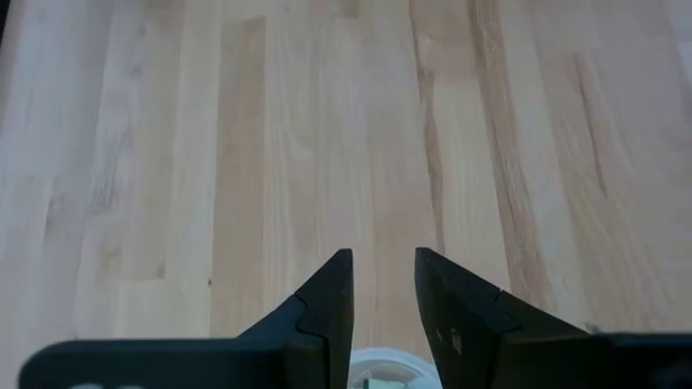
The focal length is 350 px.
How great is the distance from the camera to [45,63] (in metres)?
0.400

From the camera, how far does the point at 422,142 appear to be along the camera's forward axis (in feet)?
0.924

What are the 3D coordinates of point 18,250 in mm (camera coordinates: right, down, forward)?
(-332, 52, 349)

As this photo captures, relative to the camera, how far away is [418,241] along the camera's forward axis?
0.265 meters

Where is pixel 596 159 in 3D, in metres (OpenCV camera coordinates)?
(0.179, -0.028, 0.251)

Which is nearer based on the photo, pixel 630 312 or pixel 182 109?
pixel 630 312

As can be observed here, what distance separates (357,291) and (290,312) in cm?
20.8

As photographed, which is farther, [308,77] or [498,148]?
[308,77]

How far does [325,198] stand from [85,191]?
0.822 feet

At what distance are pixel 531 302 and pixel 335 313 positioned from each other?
8.69 inches

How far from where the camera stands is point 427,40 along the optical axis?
0.301 meters

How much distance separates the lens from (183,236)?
1.020 feet

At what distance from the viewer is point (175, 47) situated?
1.189 feet

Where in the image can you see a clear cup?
(378,365)

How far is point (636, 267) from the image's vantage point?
0.231m

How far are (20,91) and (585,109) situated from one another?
22.67 inches

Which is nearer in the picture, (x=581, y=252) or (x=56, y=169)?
(x=581, y=252)

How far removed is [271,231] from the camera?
11.55 inches
